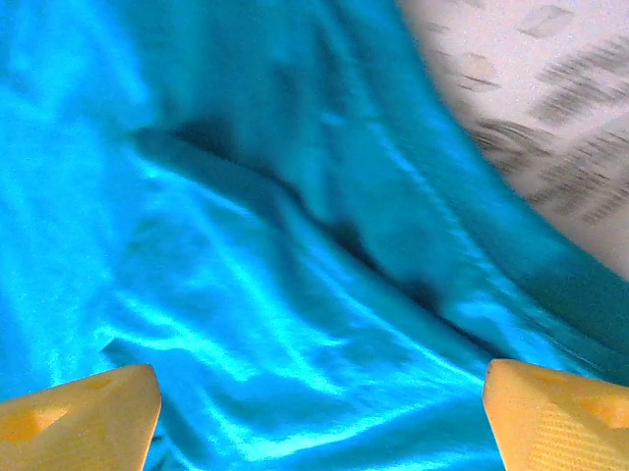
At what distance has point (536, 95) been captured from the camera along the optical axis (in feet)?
0.30

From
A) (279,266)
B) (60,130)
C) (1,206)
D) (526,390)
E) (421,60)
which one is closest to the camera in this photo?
(526,390)

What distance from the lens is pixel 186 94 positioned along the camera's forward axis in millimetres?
138

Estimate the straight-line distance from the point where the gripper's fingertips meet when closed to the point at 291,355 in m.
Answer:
0.06

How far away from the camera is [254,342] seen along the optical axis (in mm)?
155

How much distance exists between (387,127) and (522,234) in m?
0.05

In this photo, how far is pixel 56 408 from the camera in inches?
2.76

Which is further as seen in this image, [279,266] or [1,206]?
[1,206]

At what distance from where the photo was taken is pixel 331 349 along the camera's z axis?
5.38 inches

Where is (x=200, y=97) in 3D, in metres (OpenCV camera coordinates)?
(-0.041, -0.049, 0.135)

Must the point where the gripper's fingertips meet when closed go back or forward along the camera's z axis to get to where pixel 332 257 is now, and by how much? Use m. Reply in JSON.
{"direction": "forward", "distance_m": 0.032}

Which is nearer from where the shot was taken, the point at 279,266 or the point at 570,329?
the point at 570,329

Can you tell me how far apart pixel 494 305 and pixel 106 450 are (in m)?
0.10

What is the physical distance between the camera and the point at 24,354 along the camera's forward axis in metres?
0.32

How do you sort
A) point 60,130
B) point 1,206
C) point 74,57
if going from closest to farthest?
point 74,57 < point 60,130 < point 1,206

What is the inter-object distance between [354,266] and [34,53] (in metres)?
0.18

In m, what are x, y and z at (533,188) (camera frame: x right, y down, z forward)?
(0.055, -0.012, 0.097)

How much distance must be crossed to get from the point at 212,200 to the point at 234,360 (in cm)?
7.3

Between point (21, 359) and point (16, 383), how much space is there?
44 mm

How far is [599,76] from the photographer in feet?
0.27

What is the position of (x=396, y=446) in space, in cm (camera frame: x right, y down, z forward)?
(2.9, 7.7, 13.9)

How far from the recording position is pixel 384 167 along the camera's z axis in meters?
0.11

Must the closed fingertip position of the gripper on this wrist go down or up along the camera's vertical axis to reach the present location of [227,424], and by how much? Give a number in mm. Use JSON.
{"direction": "down", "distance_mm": 55}

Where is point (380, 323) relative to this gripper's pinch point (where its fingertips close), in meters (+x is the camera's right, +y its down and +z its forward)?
(0.019, -0.007, 0.030)

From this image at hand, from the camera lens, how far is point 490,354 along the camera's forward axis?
0.373ft

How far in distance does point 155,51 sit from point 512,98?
0.12 metres

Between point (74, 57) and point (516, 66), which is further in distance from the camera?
point (74, 57)
